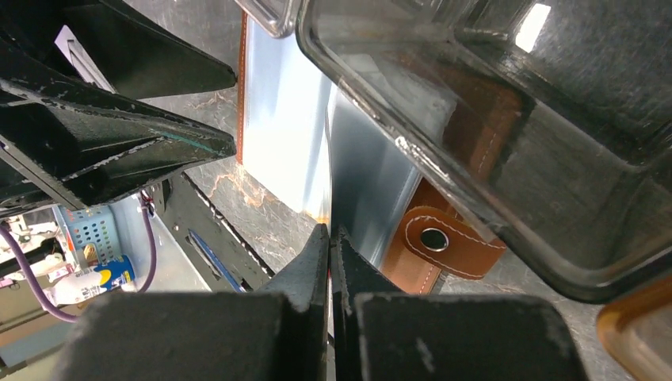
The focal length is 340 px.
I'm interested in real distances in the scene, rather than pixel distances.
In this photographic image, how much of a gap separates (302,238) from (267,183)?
4.2 centimetres

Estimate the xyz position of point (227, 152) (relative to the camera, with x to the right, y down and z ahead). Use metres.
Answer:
(-0.058, -0.021, 0.185)

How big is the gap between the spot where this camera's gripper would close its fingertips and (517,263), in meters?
0.074

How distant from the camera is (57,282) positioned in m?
0.679

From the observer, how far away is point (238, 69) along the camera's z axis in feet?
0.734

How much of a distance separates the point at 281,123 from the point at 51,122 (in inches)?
4.11

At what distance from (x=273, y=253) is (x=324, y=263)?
0.171 m

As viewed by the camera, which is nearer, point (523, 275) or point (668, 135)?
point (668, 135)

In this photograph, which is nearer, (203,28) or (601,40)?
(601,40)

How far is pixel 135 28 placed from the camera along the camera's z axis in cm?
18.9

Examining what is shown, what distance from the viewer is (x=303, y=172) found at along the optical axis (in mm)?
194

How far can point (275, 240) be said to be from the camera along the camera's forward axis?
9.96 inches

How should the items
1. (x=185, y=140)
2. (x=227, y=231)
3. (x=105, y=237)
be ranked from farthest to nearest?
(x=105, y=237), (x=227, y=231), (x=185, y=140)

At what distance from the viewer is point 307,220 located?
0.215 meters

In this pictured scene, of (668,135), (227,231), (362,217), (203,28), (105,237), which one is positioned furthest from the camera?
(105,237)

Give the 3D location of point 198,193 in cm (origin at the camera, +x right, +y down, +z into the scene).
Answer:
(-13.5, 0.2, 34.0)

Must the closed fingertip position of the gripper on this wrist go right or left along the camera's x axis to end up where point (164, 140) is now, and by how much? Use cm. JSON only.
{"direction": "left", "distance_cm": 8.2}

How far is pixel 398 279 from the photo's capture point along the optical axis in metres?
0.144

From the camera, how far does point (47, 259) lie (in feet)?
3.835

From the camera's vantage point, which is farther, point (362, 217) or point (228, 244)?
point (228, 244)

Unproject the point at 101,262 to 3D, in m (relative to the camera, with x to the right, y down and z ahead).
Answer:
(-0.524, 0.159, 0.765)

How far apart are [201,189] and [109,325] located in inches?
12.50

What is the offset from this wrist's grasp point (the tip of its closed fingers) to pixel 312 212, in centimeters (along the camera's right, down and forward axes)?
(-1.1, -0.5, 5.3)

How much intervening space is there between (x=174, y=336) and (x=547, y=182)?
11.8 centimetres

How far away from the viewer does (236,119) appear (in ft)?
0.798

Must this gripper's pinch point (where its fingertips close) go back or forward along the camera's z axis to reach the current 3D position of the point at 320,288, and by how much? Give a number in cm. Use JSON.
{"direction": "back", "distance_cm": 6.9}

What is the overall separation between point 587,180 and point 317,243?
87mm
